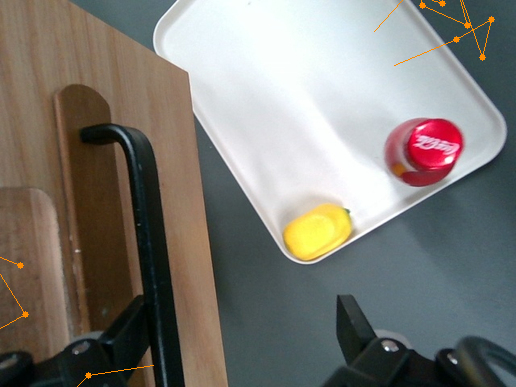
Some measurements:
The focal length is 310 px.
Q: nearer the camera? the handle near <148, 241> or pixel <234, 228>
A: The handle near <148, 241>
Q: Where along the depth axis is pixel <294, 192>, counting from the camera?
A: 15.3 inches
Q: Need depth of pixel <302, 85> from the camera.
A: 14.8 inches
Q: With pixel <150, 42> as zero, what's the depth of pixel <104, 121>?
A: -11.3 inches
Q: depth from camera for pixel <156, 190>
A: 5.2 inches
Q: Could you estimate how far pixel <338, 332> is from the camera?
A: 5.3 inches
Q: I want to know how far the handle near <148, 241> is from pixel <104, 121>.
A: 2.8 inches
